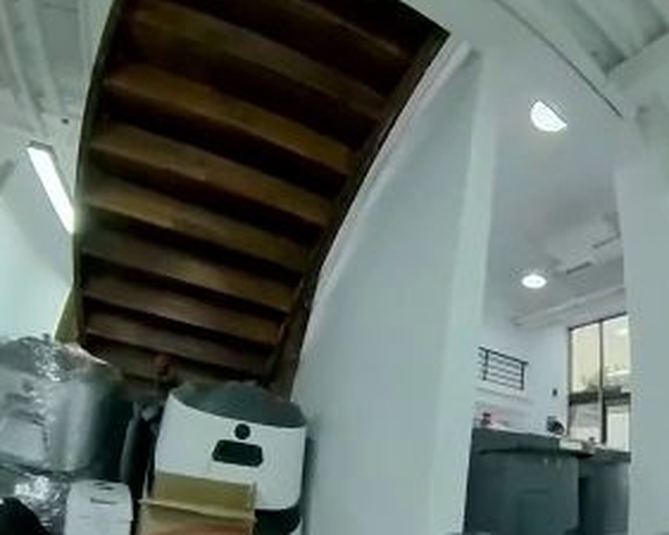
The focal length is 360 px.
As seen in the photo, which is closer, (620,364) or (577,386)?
(620,364)

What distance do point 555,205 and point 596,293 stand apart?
264.4 cm

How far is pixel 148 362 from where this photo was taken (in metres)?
2.243

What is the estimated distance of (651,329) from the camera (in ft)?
3.145

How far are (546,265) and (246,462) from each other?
6.828 meters

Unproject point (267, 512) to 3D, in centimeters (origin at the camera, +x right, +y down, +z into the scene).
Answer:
(-27.9, 79.8, 108.5)

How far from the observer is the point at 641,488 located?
2.406ft

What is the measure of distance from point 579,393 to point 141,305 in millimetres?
7558

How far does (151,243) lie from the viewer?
2023 mm

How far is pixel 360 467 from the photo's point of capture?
963 millimetres

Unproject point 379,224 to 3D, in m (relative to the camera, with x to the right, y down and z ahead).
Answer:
(0.196, -0.195, 1.659)

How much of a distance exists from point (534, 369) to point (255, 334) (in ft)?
21.764

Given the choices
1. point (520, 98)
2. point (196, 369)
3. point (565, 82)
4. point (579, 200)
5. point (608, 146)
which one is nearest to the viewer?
point (565, 82)

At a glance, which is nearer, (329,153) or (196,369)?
(329,153)

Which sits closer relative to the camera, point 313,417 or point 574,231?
point 313,417

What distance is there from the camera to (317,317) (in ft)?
7.581

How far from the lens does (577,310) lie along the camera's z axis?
6.454 metres

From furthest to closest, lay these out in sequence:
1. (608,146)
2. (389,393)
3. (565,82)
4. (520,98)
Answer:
1. (520,98)
2. (608,146)
3. (565,82)
4. (389,393)

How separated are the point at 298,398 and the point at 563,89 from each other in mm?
2093

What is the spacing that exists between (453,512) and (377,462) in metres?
0.306

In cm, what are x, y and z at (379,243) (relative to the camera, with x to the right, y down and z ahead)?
(18.3, -10.1, 153.6)

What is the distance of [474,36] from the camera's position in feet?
4.092

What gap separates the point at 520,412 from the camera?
6149 mm
